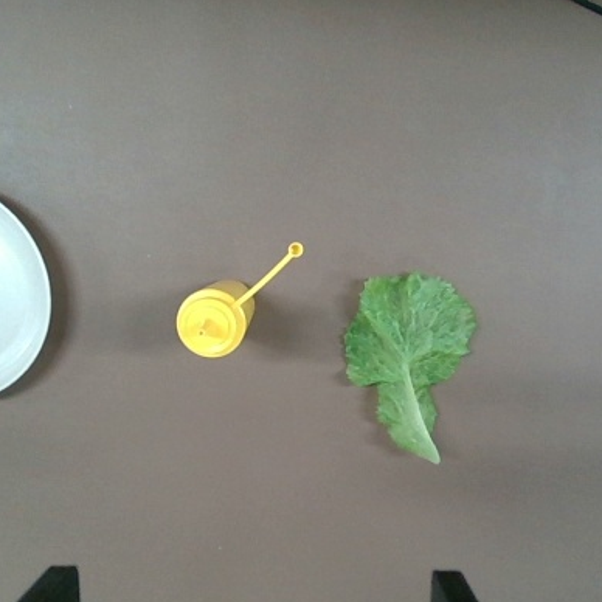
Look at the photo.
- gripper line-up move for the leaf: 4.5 in right; 2.0 in up
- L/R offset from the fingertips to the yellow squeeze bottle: 1.7 in left
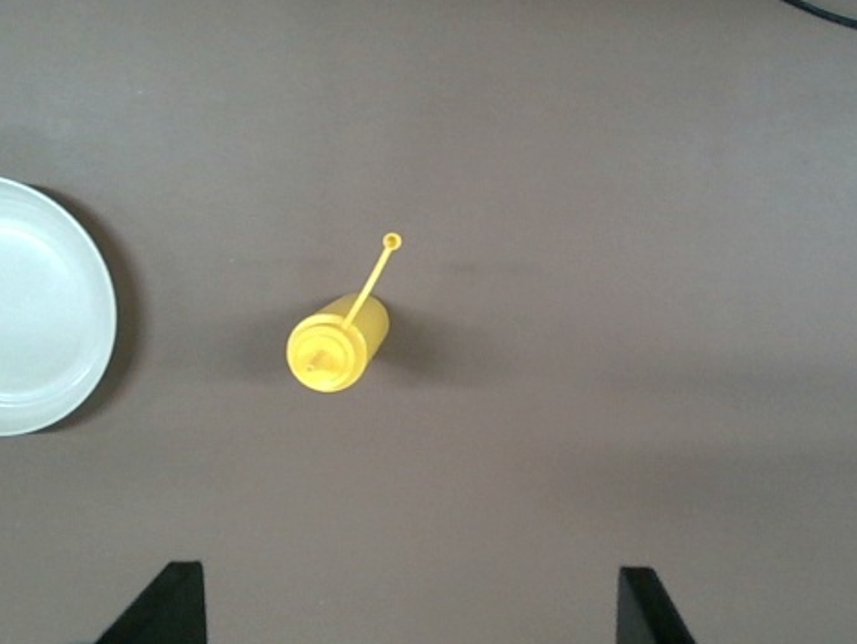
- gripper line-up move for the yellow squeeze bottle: 2.5 in left; 0.8 in up
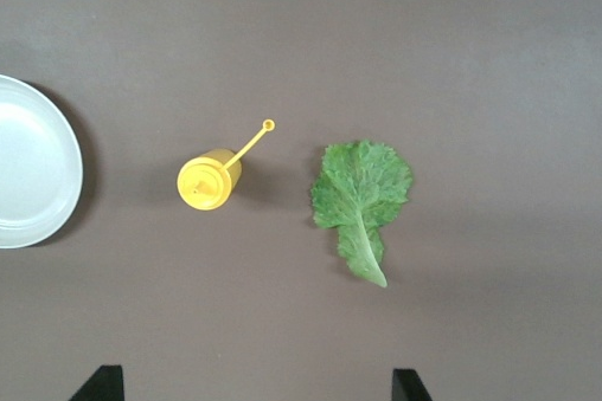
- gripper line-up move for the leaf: 3.6 in right; 1.5 in up
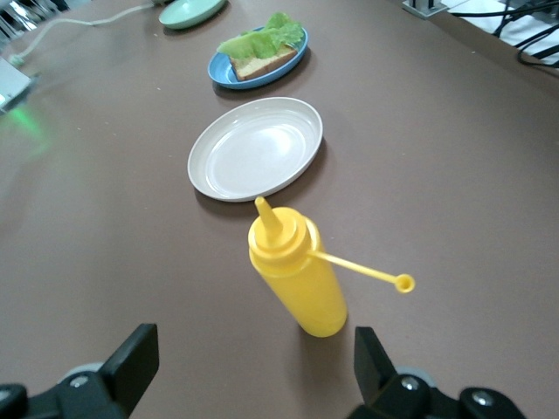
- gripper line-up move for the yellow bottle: 0.5 in right; 1.6 in up
